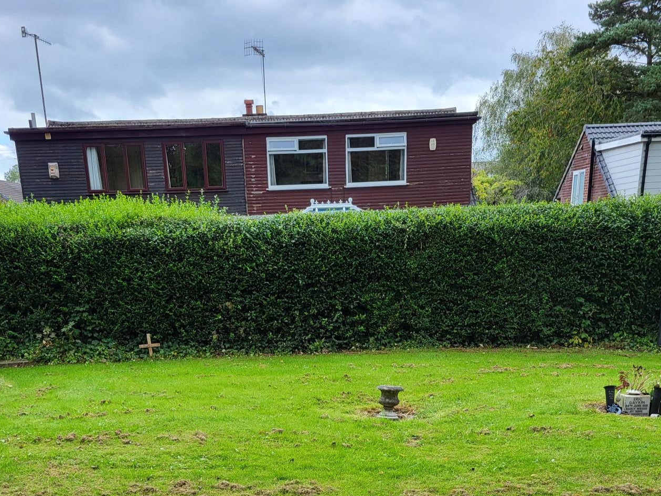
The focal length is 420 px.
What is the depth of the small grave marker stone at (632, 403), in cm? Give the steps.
Endpoints: (619, 403), (650, 403)
Actual size ≈ 33.3 cm
Size in the image = 650 - 619 = 31 px
Depth = focal length * actual size / size in the image = 420 * 33.3 / 31 = 451.2 cm
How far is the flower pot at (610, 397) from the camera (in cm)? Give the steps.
Endpoints: (604, 386), (607, 409)
Actual size ≈ 25.7 cm
Size in the image = sqrt((607 - 604)^2 + (409 - 386)^2) = 23 px
Depth = focal length * actual size / size in the image = 420 * 25.7 / 23 = 469.3 cm
